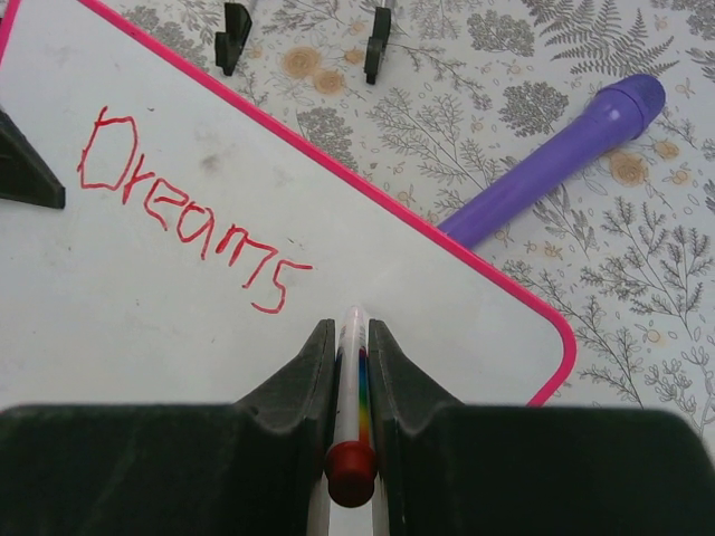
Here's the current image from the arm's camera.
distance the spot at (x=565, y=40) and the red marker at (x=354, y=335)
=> 16.2 in.
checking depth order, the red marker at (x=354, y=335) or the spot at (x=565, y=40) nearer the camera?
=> The red marker at (x=354, y=335).
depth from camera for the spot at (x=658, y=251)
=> 13.5 in.
